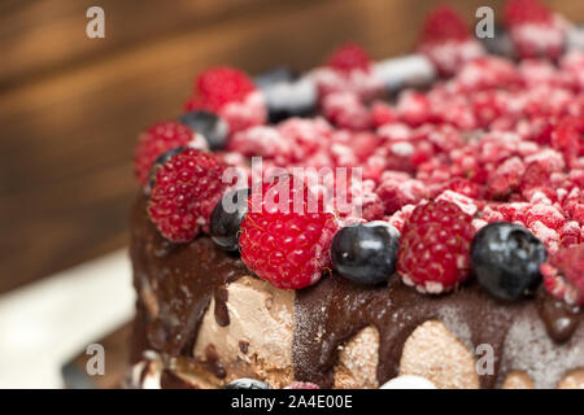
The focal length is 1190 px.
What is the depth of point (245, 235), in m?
0.247
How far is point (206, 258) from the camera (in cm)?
26.9
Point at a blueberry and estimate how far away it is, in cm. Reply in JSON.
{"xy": [508, 260], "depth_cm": 22.8}
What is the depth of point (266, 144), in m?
0.313
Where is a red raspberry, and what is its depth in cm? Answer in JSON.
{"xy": [287, 235], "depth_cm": 24.2}
